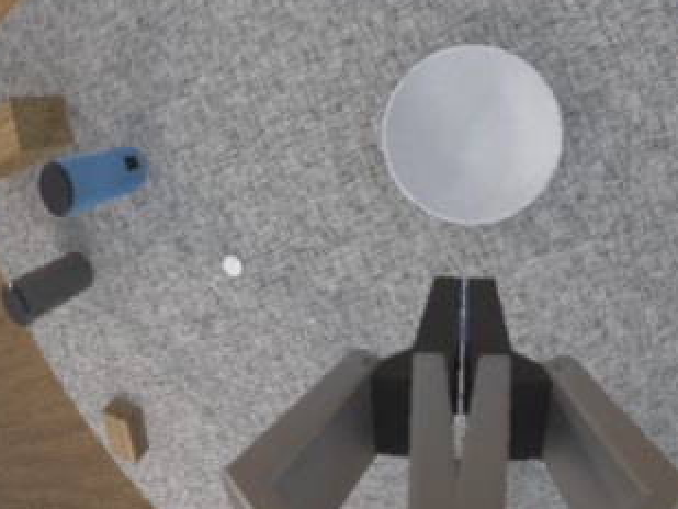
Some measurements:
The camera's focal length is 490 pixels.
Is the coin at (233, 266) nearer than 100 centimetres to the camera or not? Yes
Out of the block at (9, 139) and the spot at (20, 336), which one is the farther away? The spot at (20, 336)
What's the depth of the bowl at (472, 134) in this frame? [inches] 17.2 inches
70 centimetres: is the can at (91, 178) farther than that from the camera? No
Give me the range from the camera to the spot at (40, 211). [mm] 612 millimetres
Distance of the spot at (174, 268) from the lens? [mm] 574 millimetres
